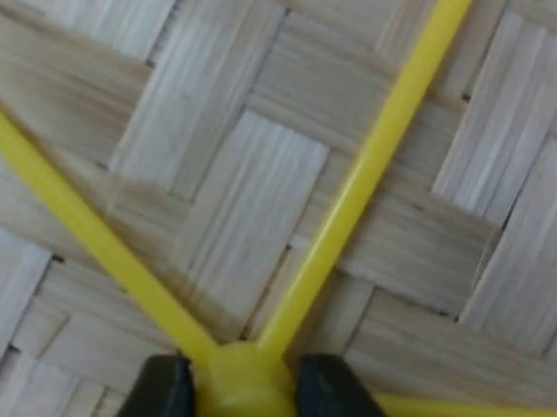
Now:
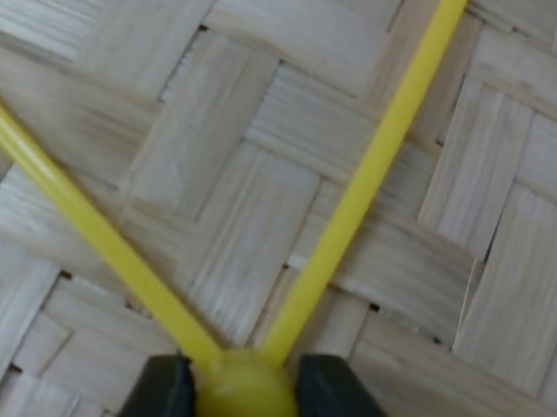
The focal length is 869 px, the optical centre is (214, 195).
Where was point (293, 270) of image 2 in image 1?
moved
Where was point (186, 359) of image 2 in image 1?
on the gripper
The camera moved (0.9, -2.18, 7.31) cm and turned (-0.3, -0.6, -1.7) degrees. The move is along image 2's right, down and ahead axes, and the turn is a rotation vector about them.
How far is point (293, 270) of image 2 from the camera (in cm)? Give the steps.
In image 1: it moved, so can't triangulate
Depth by eye ≈ 11.3 cm
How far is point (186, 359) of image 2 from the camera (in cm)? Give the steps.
In image 1: it moves with the camera, so can't triangulate
Depth by eye ≈ 11.3 cm
